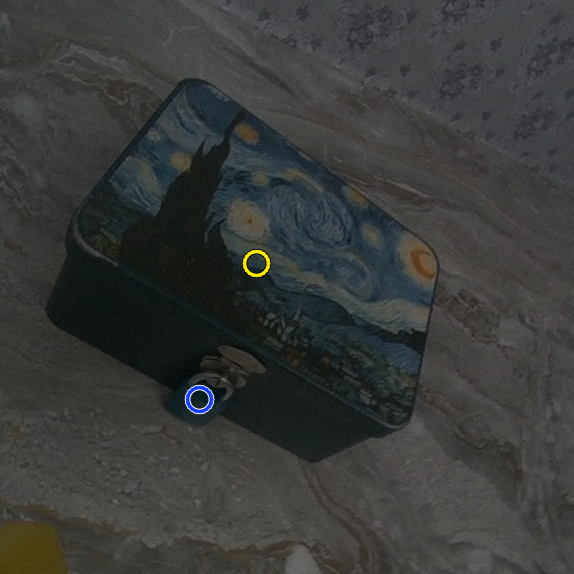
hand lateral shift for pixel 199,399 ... left by 6.7 centimeters
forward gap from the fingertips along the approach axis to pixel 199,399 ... 16.2 centimeters
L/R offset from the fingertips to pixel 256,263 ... left by 3.8 centimeters
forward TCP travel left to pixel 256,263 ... 17.8 centimeters
